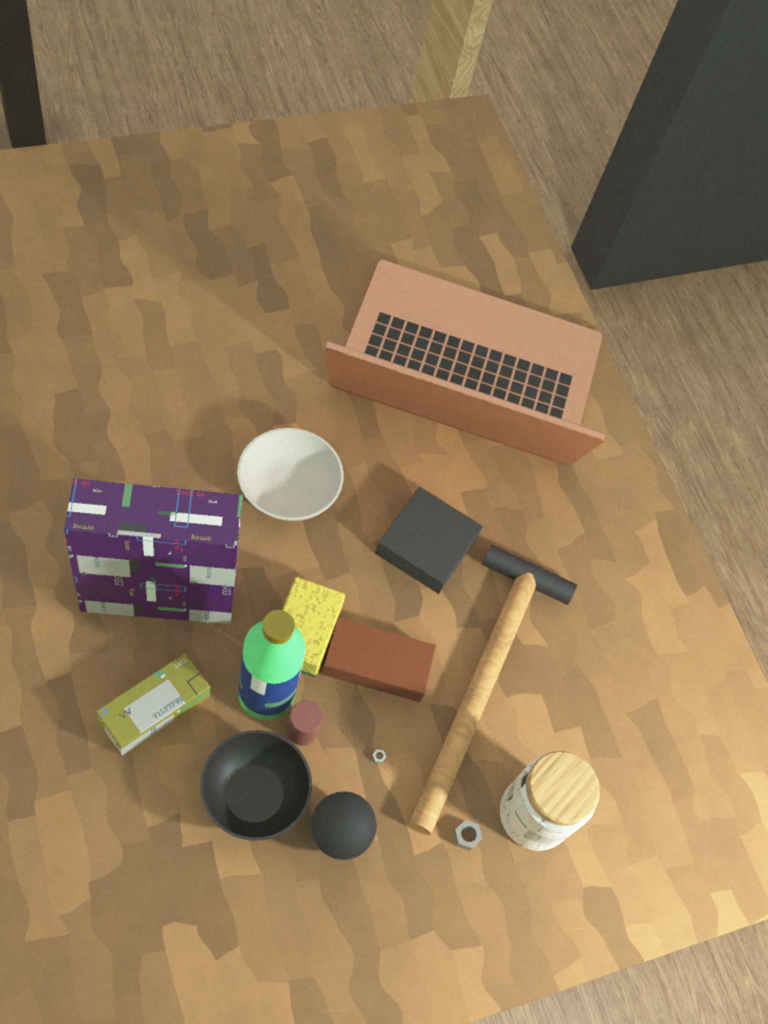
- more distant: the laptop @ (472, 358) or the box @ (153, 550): laptop
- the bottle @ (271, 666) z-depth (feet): 3.7
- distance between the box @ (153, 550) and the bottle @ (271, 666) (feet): 0.5
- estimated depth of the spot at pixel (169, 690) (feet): 4.0
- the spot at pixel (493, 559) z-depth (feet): 4.4
